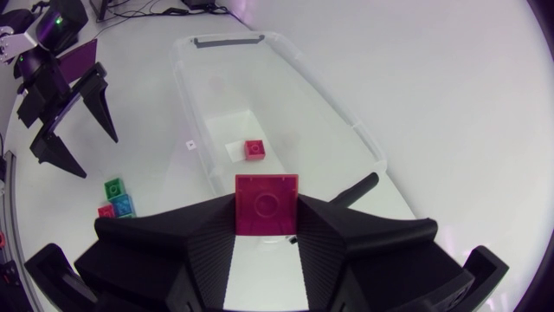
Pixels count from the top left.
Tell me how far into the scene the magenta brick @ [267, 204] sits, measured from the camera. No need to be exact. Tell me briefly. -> Roughly 4 inches from the viewpoint.
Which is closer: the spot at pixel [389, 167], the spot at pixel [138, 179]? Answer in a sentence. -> The spot at pixel [138, 179] is the nearer one.
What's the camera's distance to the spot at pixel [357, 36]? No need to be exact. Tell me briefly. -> 15 inches from the camera.
